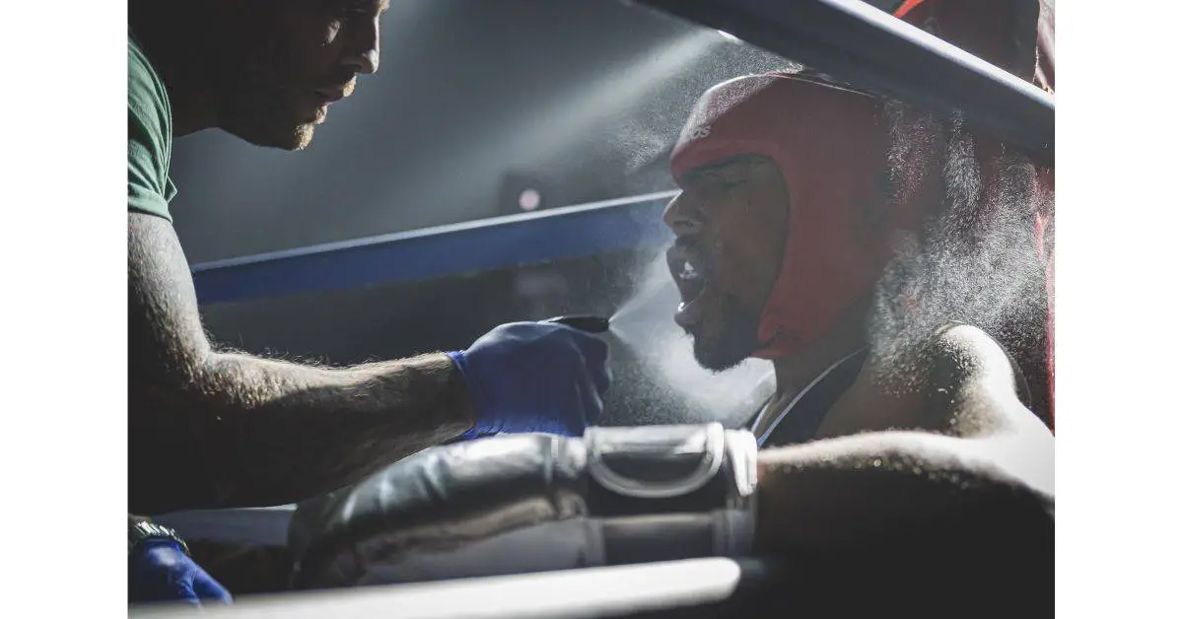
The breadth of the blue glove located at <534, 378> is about 10.0 cm.
